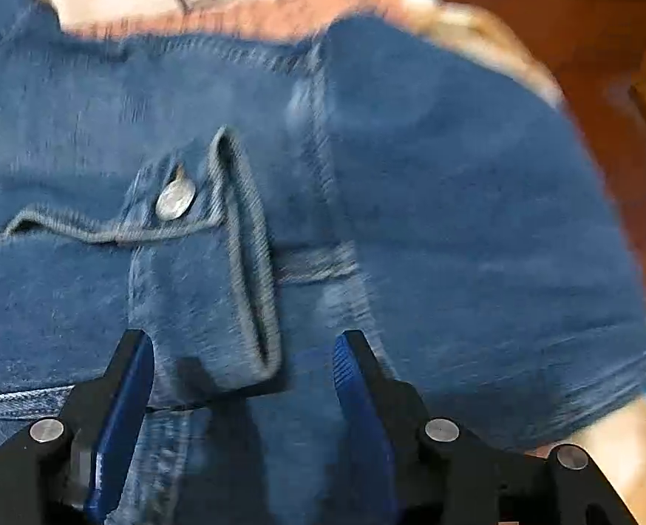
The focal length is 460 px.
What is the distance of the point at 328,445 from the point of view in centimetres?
14.7

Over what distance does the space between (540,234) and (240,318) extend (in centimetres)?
13.2

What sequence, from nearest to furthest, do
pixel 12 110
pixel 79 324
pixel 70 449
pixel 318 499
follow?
pixel 70 449 → pixel 318 499 → pixel 79 324 → pixel 12 110

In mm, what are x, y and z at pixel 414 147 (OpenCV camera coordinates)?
(39, -47, 184)

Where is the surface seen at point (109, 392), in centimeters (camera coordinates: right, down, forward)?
(-4.2, 2.7, 8.2)

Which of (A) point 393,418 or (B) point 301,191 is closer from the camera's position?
(A) point 393,418

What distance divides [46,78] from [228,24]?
0.12 meters

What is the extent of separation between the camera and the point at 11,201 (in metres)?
0.19

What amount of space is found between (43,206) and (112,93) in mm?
78

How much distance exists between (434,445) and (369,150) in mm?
132

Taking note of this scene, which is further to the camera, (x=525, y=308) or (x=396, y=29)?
(x=396, y=29)

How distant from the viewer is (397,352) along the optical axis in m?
0.16

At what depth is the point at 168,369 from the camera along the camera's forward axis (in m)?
0.15

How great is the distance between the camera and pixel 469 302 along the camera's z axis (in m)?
0.17

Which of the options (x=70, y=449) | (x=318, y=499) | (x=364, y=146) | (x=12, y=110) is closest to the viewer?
(x=70, y=449)

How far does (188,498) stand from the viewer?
13.2 cm

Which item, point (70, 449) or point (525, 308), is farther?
point (525, 308)

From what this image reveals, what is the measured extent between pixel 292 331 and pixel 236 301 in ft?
0.09

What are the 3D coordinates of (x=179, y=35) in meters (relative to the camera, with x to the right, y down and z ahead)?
(-0.082, -0.136, 0.237)

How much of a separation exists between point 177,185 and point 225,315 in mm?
67

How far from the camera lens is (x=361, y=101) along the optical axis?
19.1cm

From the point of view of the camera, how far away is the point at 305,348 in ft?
0.54

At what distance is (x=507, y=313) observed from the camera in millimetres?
168
